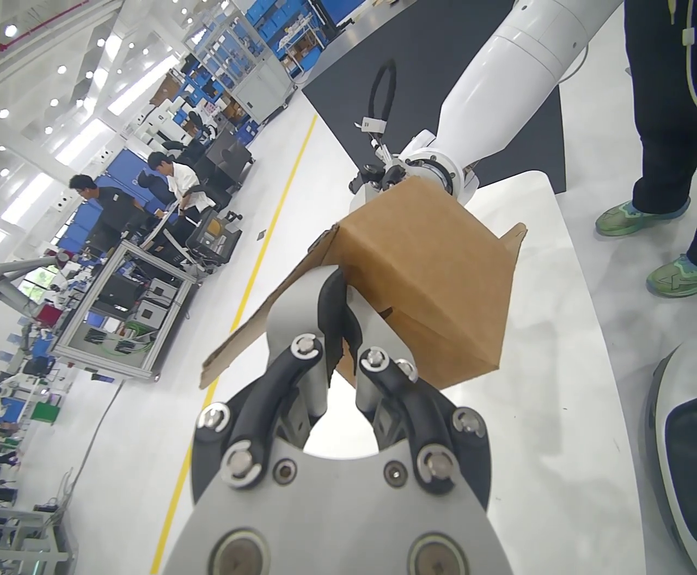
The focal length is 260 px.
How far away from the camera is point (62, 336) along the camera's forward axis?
6.867ft

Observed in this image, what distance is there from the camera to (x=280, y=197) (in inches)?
114.38

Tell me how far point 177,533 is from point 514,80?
2416 mm

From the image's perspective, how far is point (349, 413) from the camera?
17.92 inches

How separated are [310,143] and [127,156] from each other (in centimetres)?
402.2

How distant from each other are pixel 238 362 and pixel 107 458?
7.237ft

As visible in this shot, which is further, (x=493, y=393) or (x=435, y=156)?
(x=493, y=393)

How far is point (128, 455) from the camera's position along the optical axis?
2.274m

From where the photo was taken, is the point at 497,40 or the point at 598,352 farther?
the point at 598,352

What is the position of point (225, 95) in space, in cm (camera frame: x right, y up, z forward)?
(-247.7, 423.1, 543.2)

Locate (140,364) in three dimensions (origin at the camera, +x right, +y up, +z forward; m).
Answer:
(-2.011, -0.757, 2.550)

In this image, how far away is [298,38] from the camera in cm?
471.1

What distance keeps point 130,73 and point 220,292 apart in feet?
20.657

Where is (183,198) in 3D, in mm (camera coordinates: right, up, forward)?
(-1782, 1048, 2921)

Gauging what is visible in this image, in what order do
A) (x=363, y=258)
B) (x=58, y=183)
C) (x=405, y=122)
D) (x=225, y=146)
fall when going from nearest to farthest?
1. (x=363, y=258)
2. (x=405, y=122)
3. (x=225, y=146)
4. (x=58, y=183)

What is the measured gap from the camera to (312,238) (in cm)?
209.9

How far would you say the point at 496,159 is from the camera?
1.031 m

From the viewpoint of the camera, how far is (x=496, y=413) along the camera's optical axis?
32.4 cm

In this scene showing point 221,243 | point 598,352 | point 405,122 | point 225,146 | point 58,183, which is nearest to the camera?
point 598,352

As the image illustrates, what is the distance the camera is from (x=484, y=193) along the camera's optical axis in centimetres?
49.2

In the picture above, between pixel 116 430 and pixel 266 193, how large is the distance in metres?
3.207

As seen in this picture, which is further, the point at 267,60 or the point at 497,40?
the point at 267,60

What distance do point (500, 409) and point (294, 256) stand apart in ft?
6.381
